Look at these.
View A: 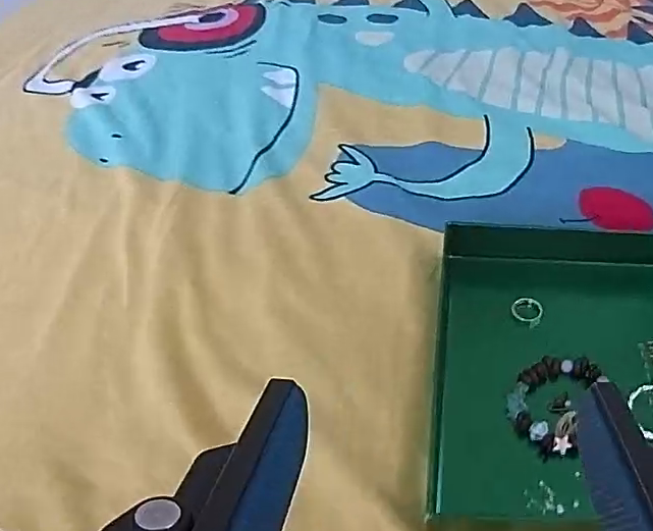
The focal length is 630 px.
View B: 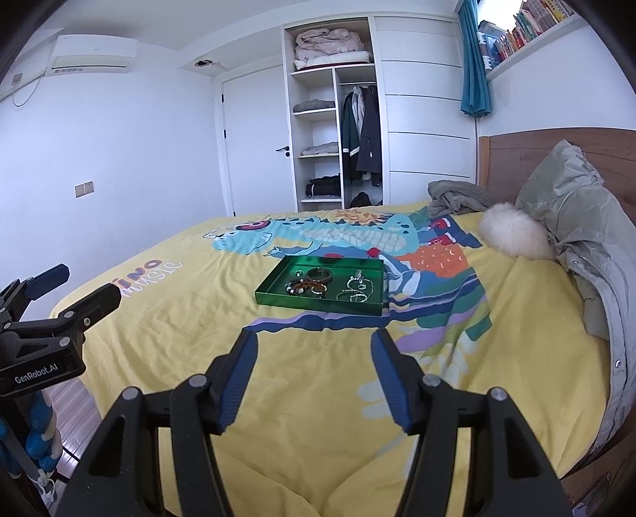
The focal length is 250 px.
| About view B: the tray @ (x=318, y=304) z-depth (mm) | 539 |
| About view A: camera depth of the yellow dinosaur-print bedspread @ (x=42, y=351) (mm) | 430 |
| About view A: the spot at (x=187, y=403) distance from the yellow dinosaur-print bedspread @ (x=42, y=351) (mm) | 133 |
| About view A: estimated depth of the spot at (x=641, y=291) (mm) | 409 |
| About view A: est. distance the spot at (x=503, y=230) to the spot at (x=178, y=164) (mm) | 311 |
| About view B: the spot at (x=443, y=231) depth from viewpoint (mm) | 817 |
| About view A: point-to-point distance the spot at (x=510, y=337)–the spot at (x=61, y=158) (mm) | 486 |
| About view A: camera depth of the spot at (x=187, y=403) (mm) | 386 |
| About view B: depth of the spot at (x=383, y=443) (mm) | 248 |
